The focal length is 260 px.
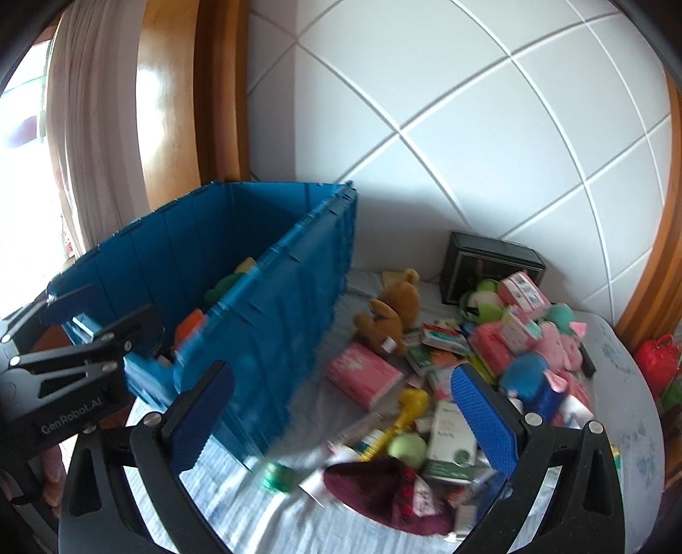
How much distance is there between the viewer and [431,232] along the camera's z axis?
0.736 metres

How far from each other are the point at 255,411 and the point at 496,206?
29.90 inches

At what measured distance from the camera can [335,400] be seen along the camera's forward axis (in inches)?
18.22

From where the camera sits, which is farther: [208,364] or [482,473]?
[482,473]

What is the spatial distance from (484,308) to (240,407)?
554 millimetres

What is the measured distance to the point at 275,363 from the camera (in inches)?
10.91

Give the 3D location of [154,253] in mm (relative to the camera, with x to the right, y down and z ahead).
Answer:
(-414, -78, 474)

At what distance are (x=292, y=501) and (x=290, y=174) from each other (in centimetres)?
81.4

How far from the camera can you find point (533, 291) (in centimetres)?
49.0

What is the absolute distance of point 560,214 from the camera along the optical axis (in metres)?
0.569

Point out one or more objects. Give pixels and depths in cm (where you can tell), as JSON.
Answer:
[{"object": "cloth-covered bench", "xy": [239, 507]}, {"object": "brown bear", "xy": [392, 315], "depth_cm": 52.0}]

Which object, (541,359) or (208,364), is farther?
(541,359)

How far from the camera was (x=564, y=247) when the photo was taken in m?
0.615

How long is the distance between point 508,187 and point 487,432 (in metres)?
0.750

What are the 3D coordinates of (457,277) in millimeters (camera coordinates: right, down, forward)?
(315, -30, 655)

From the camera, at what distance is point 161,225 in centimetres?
48.6

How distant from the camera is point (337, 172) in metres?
0.710
